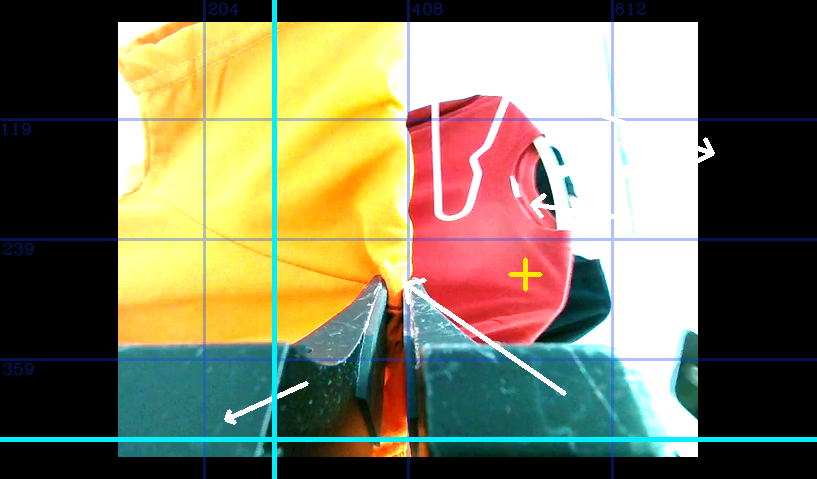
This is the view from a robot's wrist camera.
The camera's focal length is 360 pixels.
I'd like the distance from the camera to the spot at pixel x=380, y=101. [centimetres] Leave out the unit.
15.0
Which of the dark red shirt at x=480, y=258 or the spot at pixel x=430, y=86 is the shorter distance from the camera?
dark red shirt at x=480, y=258
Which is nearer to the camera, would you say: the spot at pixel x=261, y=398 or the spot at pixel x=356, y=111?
spot at pixel x=261, y=398
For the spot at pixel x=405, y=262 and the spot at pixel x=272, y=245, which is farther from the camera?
spot at pixel x=272, y=245
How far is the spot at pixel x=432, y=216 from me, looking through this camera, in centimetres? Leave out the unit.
56.1
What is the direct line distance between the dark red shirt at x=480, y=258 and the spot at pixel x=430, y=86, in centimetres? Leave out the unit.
42.5
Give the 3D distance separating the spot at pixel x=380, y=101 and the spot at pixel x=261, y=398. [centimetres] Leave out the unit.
14.0
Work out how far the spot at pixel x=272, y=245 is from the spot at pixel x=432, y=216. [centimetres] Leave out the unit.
40.7
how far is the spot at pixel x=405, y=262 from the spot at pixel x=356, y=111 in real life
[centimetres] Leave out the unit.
7.1
